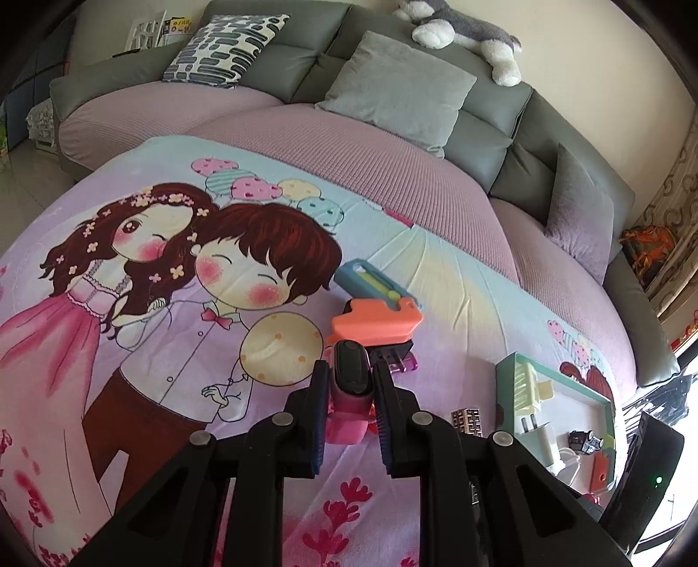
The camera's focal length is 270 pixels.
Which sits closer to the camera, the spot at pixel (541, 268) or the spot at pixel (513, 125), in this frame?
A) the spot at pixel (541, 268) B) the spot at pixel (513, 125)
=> A
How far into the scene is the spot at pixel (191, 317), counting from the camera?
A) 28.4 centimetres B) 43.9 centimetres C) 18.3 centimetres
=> C
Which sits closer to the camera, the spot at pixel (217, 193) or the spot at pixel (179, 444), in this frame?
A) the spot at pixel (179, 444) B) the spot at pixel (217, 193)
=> A
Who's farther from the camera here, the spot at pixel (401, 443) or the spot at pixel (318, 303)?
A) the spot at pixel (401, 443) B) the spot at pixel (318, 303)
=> B
